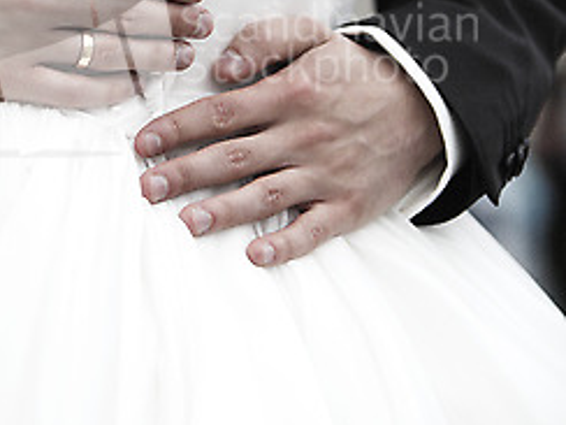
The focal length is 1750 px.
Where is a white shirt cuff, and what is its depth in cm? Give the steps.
Position in the image: (441, 117)
Endpoints: (379, 26), (441, 191)
Size in the image = sqrt((441 - 379)^2 + (191 - 26)^2) = 176 px
True size ≈ 9.2 cm
Distance from the camera = focal length * true size / size in the image = 1750 * 9.2 / 176 = 91.5 cm
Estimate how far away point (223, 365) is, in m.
0.74
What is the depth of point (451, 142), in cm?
90.5
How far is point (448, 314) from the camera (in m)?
0.82
